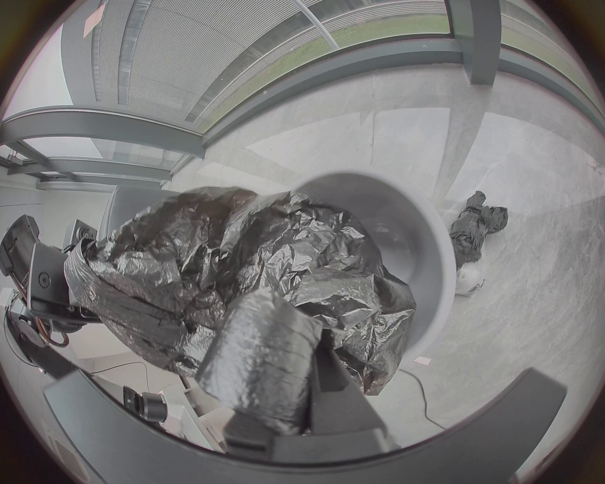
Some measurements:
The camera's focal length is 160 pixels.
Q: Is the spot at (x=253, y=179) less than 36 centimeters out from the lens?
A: no
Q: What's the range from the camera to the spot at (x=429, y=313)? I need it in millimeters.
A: I'd say 113 millimeters.
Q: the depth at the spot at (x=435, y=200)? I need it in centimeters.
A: About 27.9 centimeters.
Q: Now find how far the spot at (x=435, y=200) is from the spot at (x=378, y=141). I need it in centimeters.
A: approx 20.0 centimeters
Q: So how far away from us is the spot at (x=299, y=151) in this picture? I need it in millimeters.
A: Looks like 493 millimeters.
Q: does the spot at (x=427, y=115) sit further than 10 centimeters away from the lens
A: yes
